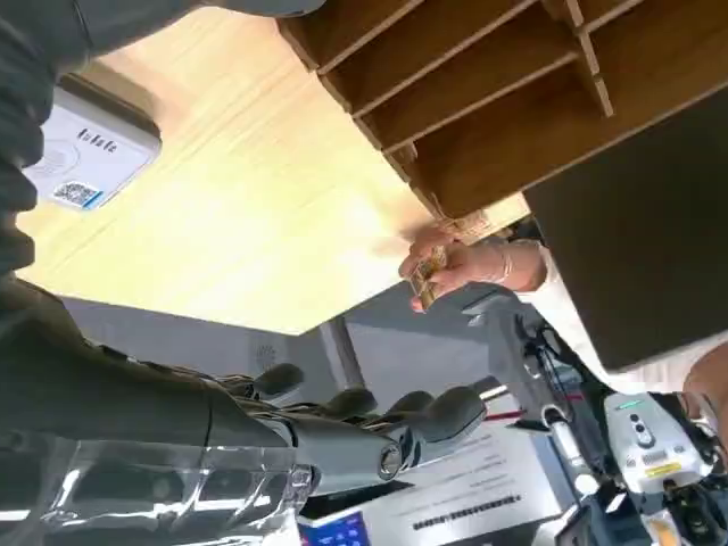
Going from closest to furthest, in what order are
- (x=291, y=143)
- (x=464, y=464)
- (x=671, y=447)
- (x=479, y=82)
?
(x=479, y=82)
(x=291, y=143)
(x=671, y=447)
(x=464, y=464)

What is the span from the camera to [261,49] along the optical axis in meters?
0.308

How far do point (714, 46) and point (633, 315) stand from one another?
142mm

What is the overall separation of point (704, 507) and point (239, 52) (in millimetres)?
2007

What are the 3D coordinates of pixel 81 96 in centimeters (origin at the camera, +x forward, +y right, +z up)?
(27.9, -16.1, 10.1)

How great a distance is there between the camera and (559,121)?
265mm

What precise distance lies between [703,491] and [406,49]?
6.500 ft

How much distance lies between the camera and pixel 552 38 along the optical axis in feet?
0.757

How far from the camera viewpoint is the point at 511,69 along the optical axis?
23.6 centimetres

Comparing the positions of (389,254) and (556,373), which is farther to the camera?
(556,373)

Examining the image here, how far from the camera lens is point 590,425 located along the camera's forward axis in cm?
187.2

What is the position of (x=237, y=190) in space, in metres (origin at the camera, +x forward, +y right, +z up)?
(0.423, -0.109, 0.071)

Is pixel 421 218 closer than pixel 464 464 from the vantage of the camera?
Yes

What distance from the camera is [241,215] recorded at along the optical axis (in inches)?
18.01

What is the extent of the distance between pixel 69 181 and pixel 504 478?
5.782m

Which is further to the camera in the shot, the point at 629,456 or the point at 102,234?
the point at 629,456

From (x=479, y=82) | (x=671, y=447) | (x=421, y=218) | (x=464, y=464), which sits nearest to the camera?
(x=479, y=82)

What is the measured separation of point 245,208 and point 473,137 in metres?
0.237

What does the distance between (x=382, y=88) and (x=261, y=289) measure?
43.0cm

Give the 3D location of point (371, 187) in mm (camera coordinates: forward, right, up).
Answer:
(490, 7, 85)

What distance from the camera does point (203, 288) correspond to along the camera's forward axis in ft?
1.850

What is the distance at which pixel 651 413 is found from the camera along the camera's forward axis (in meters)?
1.720

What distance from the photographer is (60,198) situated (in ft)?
1.096
